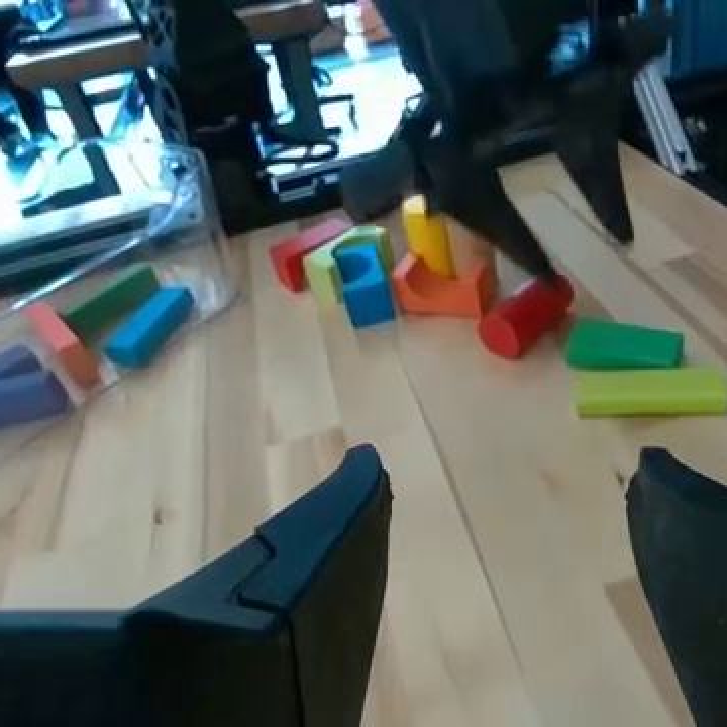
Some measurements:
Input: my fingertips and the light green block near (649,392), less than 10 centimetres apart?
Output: no
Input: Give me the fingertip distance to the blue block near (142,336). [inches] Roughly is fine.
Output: around 16 inches
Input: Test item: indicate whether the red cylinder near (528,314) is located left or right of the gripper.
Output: right
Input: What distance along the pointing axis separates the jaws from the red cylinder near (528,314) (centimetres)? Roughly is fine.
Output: around 28 centimetres
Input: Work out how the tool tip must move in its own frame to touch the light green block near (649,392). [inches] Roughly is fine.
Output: right 4 inches; down 3 inches; forward 8 inches
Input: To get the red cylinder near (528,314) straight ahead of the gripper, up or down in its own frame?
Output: down
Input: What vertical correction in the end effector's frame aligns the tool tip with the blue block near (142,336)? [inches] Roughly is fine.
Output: down 3 inches
